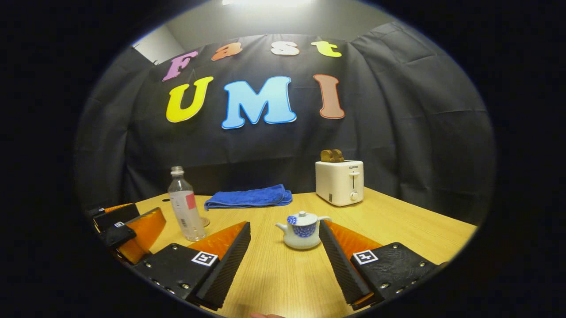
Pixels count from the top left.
- Give me the range from the camera to the point at (224, 111).
a: 60.9 cm
b: 32.8 cm
- a
- Taking depth into account, what's the distance between the point at (306, 127) and the point at (224, 166)?
a: 93.1 cm
b: 44.8 cm
- b
- Depth reading at the point at (224, 166)?
a: 63.3 cm
b: 123.8 cm
- a
- From where this photo was taken, how far away is the point at (306, 127)?
a: 31.0 cm
b: 44.9 cm
c: 65.0 cm
- c
